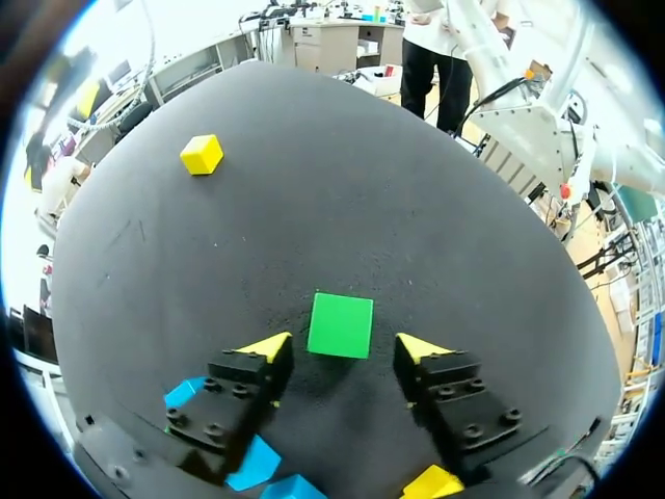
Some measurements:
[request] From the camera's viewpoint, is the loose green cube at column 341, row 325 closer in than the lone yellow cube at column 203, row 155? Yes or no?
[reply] Yes.
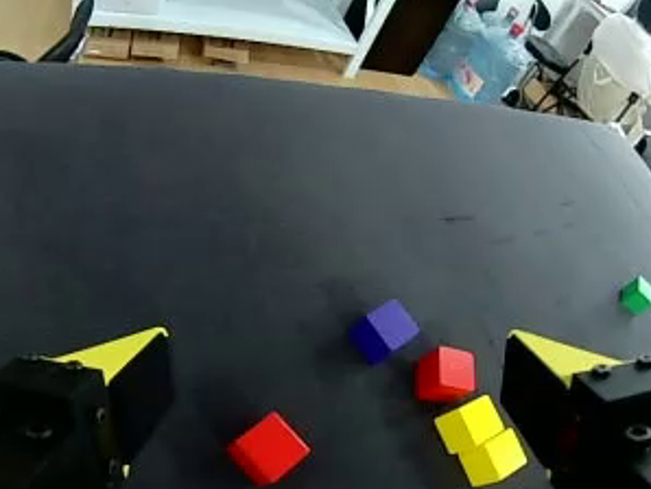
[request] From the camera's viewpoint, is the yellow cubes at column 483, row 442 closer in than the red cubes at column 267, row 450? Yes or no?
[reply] No.
